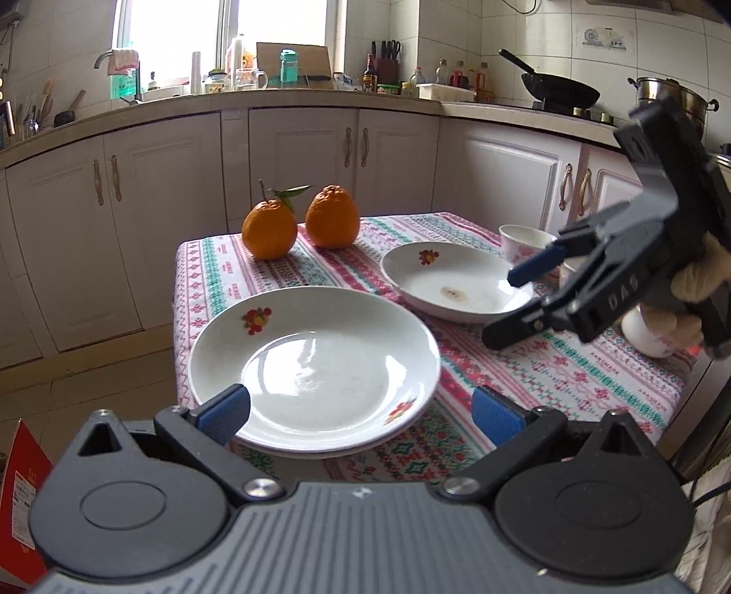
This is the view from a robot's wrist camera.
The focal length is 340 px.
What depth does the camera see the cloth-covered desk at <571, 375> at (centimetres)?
27.9
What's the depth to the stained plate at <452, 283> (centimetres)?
42.9
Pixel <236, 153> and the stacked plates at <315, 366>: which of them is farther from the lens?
pixel <236, 153>
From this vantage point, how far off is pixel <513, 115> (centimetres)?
87.2
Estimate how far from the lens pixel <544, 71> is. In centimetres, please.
112.6
